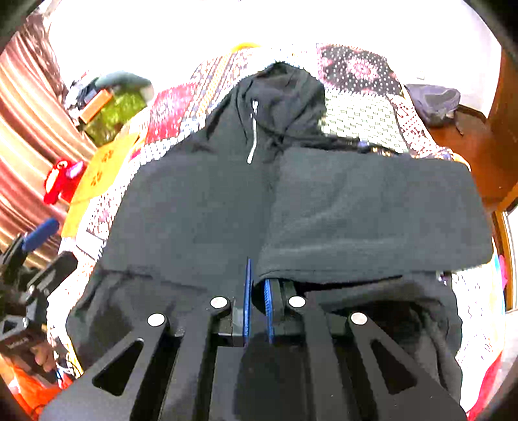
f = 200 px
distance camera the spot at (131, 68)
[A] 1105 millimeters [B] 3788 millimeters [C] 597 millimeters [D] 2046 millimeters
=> A
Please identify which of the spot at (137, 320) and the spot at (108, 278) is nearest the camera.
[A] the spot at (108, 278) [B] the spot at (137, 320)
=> B
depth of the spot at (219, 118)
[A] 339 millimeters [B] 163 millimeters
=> A
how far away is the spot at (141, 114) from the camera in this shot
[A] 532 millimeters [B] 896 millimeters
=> B
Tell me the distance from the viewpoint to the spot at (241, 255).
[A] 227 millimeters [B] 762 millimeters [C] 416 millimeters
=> A
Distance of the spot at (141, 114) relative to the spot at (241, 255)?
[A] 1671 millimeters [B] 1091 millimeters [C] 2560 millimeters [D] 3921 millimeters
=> B
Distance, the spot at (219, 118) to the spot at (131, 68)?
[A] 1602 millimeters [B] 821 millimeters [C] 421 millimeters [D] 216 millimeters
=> A
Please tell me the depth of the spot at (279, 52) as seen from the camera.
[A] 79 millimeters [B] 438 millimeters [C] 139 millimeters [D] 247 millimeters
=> B
